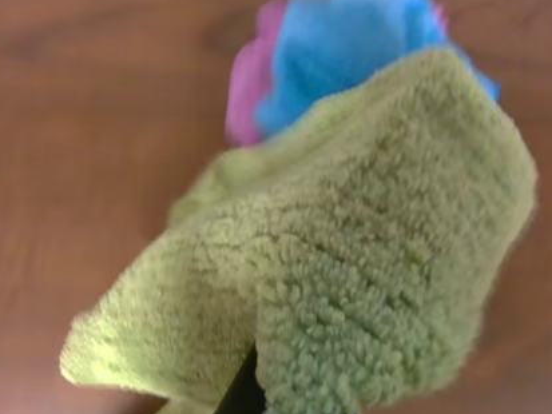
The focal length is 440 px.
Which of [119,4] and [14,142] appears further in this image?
[119,4]

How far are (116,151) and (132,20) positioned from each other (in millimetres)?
105

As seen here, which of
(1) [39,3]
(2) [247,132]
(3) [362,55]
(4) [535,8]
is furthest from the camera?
(4) [535,8]

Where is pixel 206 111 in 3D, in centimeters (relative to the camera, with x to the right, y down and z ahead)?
(-5.0, -6.9, 31.7)

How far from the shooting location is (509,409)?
0.966 feet

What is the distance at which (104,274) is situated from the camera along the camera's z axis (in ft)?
0.918

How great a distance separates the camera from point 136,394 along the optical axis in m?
0.265

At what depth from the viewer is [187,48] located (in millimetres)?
328

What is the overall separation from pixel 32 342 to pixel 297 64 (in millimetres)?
240

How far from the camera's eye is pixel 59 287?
10.79 inches

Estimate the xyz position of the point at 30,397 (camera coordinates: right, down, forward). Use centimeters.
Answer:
(-14.6, 11.3, 25.7)

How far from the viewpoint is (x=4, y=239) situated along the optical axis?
277mm

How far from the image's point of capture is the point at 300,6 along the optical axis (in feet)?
0.931

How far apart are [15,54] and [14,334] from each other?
0.192m

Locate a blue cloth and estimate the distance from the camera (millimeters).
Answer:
[348,39], 268 millimeters

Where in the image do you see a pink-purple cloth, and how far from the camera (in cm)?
(254, 84), 29.7 cm

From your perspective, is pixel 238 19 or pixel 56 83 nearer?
pixel 56 83

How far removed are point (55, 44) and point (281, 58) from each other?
0.546ft

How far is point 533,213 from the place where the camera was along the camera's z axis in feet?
1.096
